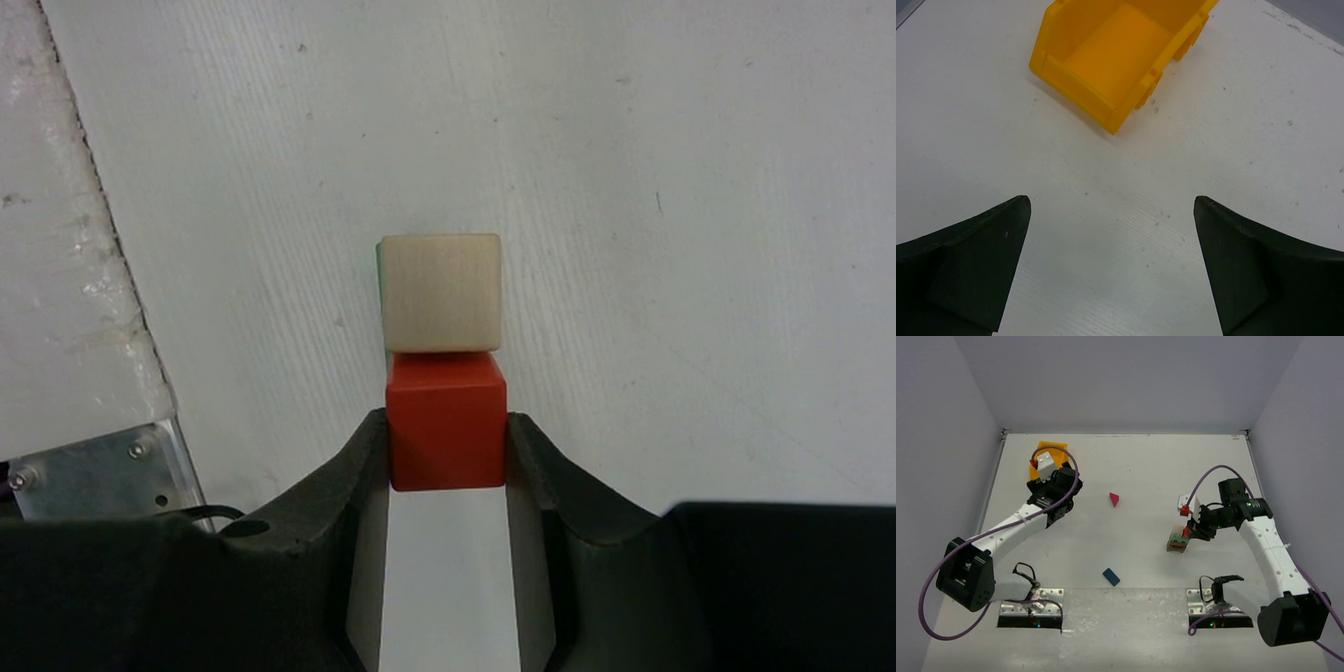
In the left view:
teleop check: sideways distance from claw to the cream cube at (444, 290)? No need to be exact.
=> left: 3 mm
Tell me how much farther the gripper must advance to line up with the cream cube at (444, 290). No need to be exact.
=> 17 mm
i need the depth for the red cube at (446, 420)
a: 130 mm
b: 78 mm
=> a
